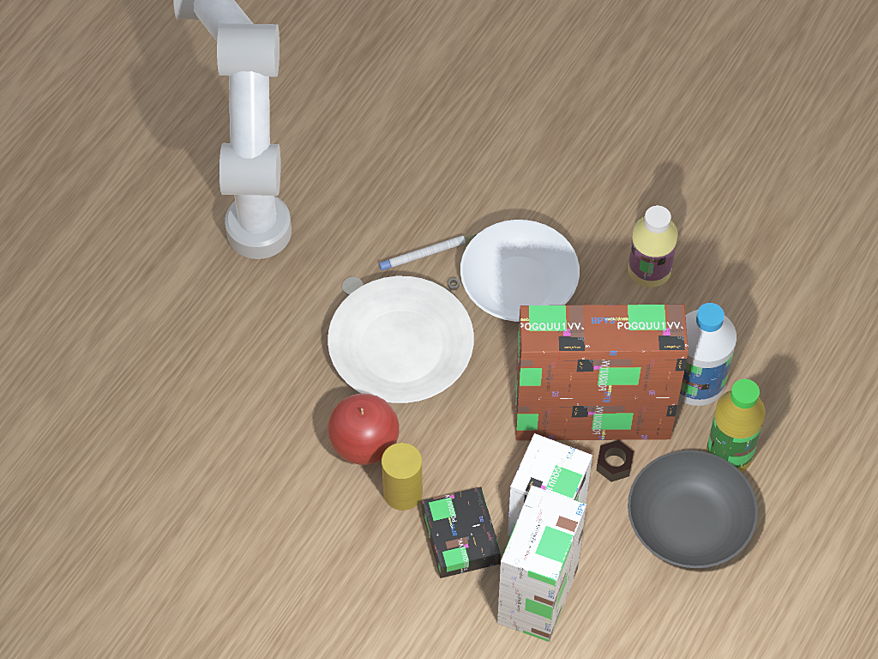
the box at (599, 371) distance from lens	229 centimetres
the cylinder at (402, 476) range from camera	232 centimetres
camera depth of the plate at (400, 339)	250 centimetres
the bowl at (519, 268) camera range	255 centimetres
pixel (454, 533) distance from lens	235 centimetres
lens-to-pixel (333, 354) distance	247 centimetres
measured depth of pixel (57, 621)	233 centimetres
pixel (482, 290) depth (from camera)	253 centimetres
